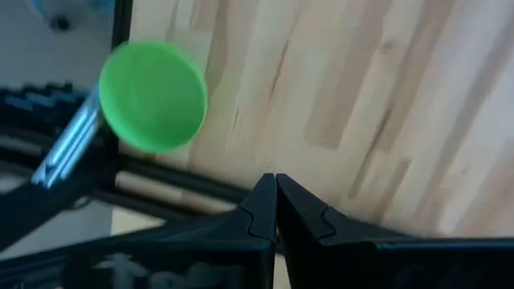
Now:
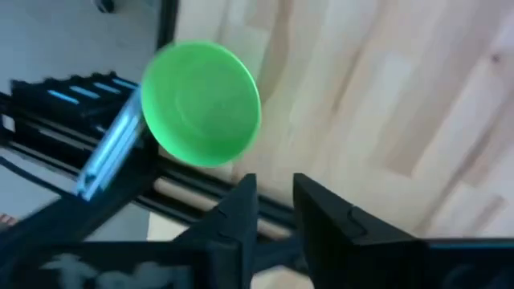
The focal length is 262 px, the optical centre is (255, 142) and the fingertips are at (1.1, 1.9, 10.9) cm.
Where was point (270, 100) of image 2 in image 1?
[216, 91]
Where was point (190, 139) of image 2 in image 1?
[146, 128]
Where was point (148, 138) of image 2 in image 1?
[106, 134]
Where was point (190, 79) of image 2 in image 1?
[145, 75]
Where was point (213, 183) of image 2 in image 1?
[170, 172]
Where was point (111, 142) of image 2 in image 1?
[71, 135]
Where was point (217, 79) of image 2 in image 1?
[169, 75]
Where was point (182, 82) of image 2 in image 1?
[137, 78]
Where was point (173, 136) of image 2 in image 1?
[130, 126]
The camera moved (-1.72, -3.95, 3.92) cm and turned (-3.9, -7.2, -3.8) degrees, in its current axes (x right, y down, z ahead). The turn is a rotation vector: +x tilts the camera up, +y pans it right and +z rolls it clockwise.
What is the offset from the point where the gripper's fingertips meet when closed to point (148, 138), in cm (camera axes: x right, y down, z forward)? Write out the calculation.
Same point in image 1: (106, 134)
Lens distortion: small
Corrected for the turn = (106, 134) rotated by (3.9, 7.2, 3.8) degrees = (148, 109)
Parallax in y = 109 - 138 = -29 px
Pixels from centre = 109 - 142 = -33 px
Depth = (focal length × move down - pixels from centre × move ahead) / parallax = (262 × (-3.95) - (-33) × 3.92) / (-29) = (-1034.9 - (-129.36)) / (-29) = -905.54 / (-29) = 31.2 cm
Right of the camera ≈ -12.9 cm
Down from the camera ≈ -0.5 cm
Offset = (right, down, depth) - fingertips = (-12.9, -0.5, 31.2) - (1.1, 1.9, 10.9) = (-14.0, -2.4, 20.3) cm
Between the fingers? no
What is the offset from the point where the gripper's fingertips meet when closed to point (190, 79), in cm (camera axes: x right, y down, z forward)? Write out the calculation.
Same point in image 1: (145, 75)
Lens distortion: small
Corrected for the turn = (145, 75) rotated by (3.9, 7.2, 3.8) degrees = (185, 53)
Parallax in y = 53 - 79 = -26 px
Pixels from centre = 53 - 142 = -89 px
Depth = (focal length × move down - pixels from centre × move ahead) / parallax = (262 × (-3.95) - (-89) × 3.92) / (-26) = (-1034.9 - (-348.88)) / (-26) = -686.02 / (-26) = 26.4 cm
Right of the camera = (x - centre x) × depth / focal length = (190 - 255) × 26.4 / 262 = -6.5 cm
Down from the camera = (y - centre y) × depth / focal length = (79 - 142) × 26.4 / 262 = -6.3 cm
Offset = (right, down, depth) - fingertips = (-6.5, -6.3, 26.4) - (1.1, 1.9, 10.9) = (-7.6, -8.2, 15.5) cm
Between the fingers? no
